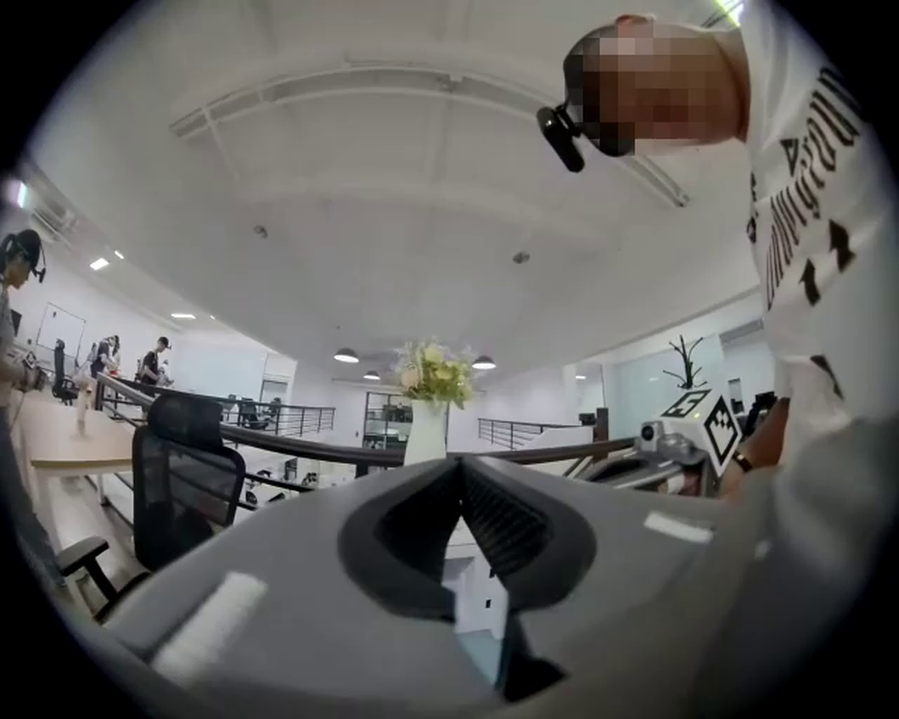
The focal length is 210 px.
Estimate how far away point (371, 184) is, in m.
1.966
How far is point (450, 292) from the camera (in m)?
3.709
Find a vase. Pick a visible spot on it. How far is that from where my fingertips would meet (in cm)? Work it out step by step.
Where the fingertips would meet: pixel (467, 454), depth ≈ 11.0 cm
Vase: pixel (426, 427), depth ≈ 41.7 cm
Ahead = object depth - fingertip depth = 41.7 - 11.0 = 30.7 cm
Right of the fingertips ≈ -6.2 cm
Down from the fingertips ≈ 9.0 cm
Straight-line distance = sqrt(ahead^2 + right^2 + down^2) = sqrt(30.7^2 + (-6.2)^2 + 9.0^2) = 32.6 cm
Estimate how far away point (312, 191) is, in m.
1.914
